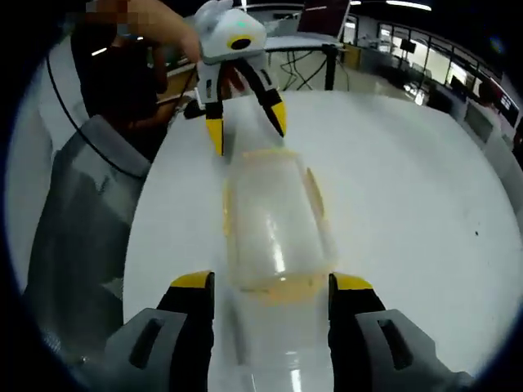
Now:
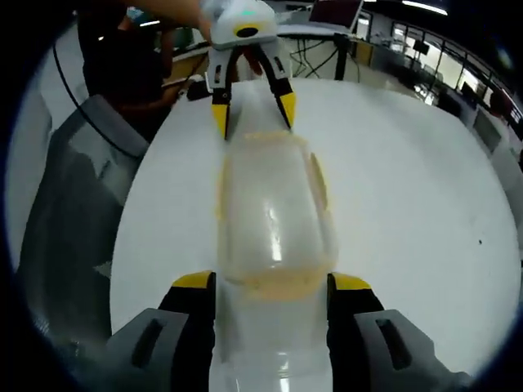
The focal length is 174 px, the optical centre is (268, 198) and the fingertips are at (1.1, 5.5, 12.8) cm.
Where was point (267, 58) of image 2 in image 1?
[254, 71]
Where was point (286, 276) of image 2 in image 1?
[290, 280]
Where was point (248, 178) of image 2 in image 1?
[249, 193]
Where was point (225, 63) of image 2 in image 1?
[215, 77]
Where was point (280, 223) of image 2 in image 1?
[282, 233]
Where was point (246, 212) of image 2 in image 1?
[250, 226]
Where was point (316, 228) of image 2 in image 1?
[315, 235]
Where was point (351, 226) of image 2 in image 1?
[348, 231]
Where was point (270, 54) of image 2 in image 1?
[257, 67]
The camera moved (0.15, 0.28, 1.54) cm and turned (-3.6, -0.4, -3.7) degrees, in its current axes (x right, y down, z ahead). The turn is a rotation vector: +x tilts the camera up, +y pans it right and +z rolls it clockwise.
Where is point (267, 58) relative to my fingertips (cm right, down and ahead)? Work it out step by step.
In image 1: (254, 71)
Lens distortion: too large to triangulate
Estimated depth ≈ 16.2 cm
Right of the camera ≈ -0.1 cm
Down from the camera ≈ -17.3 cm
From the fingertips = (right, down, depth) - fingertips = (-0.1, -17.3, 16.2) - (1.1, 5.5, 12.8) = (-1.2, -22.8, 3.4) cm
If I closed now, would that point be between the fingertips? no
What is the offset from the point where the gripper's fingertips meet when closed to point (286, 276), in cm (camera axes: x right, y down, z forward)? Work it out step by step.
In image 1: (290, 280)
Lens distortion: small
Corrected for the turn = (290, 280) rotated by (3.6, 0.4, 3.7) degrees = (286, 268)
Disparity in y = 268 - 276 = -8 px, too small to triangulate
Estimated depth ≈ 14.0 cm
Right of the camera ≈ 1.6 cm
Down from the camera ≈ 6.7 cm
From the fingertips = (right, down, depth) - fingertips = (1.6, 6.7, 14.0) - (1.1, 5.5, 12.8) = (0.5, 1.2, 1.2) cm
If I closed now, would that point be between the fingertips? maybe
